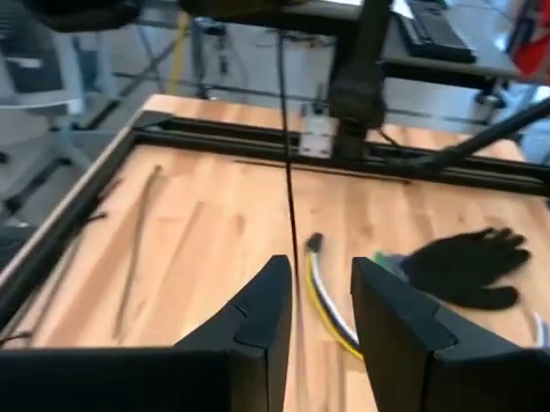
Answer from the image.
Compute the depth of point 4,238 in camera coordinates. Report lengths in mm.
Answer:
About 826 mm.
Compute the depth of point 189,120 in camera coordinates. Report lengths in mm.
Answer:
About 687 mm.
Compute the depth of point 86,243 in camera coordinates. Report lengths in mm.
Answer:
About 489 mm.
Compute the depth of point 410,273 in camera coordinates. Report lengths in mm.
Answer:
About 463 mm.
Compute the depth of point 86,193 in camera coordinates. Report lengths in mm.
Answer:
About 537 mm.
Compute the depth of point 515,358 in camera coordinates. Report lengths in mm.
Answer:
About 41 mm.
